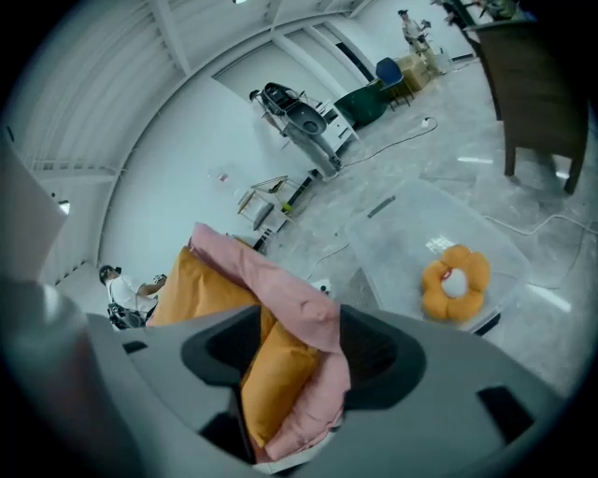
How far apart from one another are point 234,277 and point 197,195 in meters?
1.938

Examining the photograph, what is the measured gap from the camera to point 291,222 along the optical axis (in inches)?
77.74

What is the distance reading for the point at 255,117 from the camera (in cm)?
171.5

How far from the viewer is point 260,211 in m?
1.956

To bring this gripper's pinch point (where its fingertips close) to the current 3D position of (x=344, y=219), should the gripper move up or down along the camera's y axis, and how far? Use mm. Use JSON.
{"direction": "up", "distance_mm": 189}

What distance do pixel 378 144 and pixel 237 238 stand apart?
7.876ft

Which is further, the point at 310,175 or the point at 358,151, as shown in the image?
the point at 310,175

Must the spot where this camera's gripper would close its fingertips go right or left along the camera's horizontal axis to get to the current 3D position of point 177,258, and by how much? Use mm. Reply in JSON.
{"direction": "left", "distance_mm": 495}

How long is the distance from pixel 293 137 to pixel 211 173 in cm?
118.7

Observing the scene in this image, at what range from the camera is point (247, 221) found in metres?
2.172

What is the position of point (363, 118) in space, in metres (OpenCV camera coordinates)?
(1.146, -2.083, 1.922)

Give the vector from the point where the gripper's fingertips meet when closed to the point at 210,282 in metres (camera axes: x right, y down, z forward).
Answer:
(-0.307, 0.114, 0.330)

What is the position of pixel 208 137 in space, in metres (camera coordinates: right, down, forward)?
(-1.306, -1.417, 1.577)

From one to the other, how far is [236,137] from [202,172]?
2.351 feet

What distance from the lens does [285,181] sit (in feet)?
5.992

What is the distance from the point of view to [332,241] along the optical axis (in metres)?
1.143

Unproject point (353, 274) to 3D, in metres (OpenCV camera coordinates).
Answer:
(0.339, 0.246, 0.824)

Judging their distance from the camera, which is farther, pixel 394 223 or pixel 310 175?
pixel 310 175

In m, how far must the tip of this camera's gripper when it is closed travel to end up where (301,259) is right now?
1.228

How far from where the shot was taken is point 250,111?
166.0cm

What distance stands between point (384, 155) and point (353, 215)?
80.1 centimetres

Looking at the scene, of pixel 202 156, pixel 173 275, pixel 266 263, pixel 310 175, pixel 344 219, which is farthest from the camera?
pixel 310 175

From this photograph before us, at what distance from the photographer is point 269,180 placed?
1.994 metres

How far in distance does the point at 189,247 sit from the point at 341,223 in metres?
1.096

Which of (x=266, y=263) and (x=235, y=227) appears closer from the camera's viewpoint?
(x=266, y=263)

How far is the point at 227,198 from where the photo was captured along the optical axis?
194.9 cm

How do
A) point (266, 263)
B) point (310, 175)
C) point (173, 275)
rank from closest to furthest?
point (266, 263) < point (173, 275) < point (310, 175)
